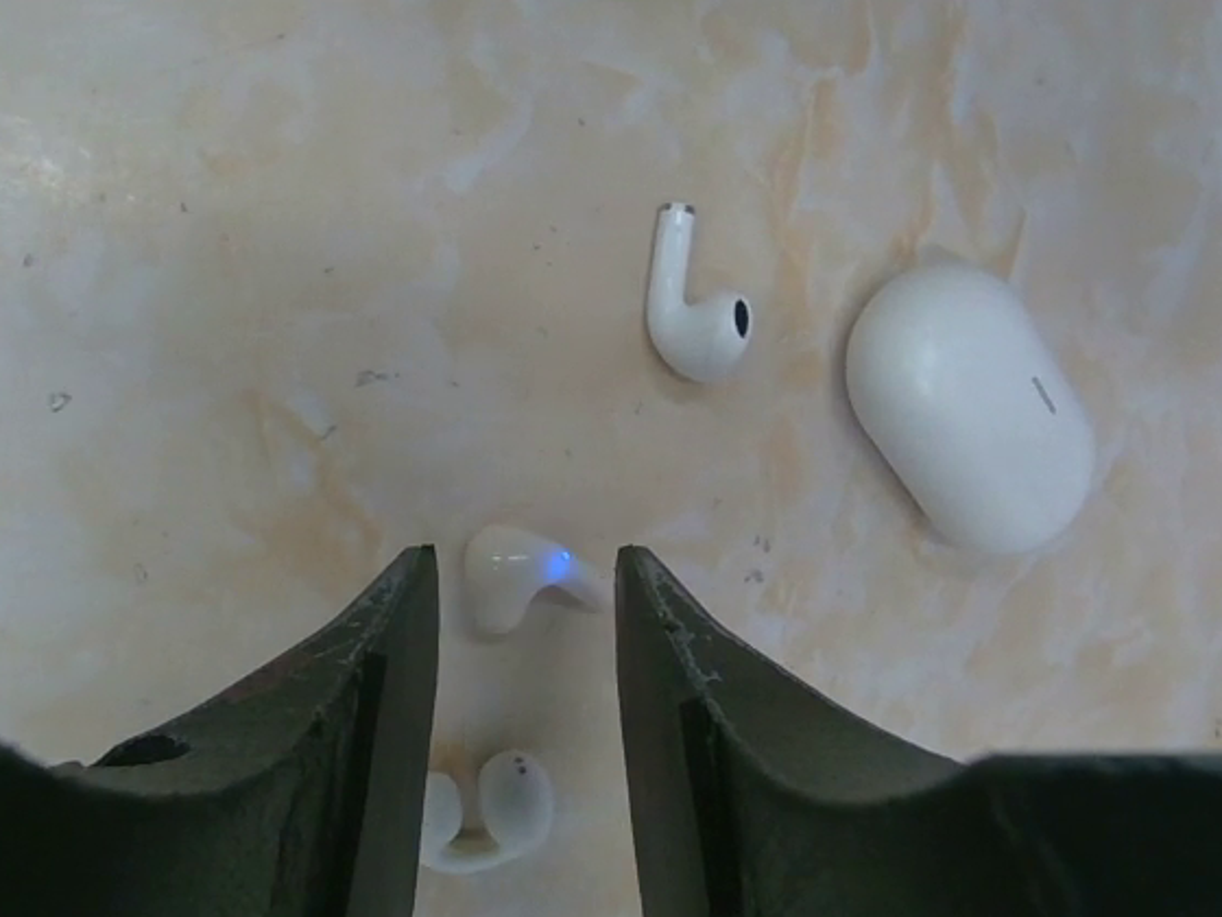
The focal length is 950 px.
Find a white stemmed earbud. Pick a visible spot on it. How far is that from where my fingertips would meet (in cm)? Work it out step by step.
Where the fingertips would meet: at (527, 576), depth ≈ 14.9 cm
White stemmed earbud: at (516, 564), depth ≈ 17.0 cm
Forward = object depth - fingertip depth = 17.0 - 14.9 = 2.1 cm
Right of the fingertips ≈ -0.3 cm
Down from the fingertips ≈ 0.1 cm
Straight-line distance = sqrt(forward^2 + right^2 + down^2) = sqrt(2.1^2 + (-0.3)^2 + 0.1^2) = 2.1 cm
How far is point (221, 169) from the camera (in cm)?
14.1
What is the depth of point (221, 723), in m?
0.082
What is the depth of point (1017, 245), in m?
0.206
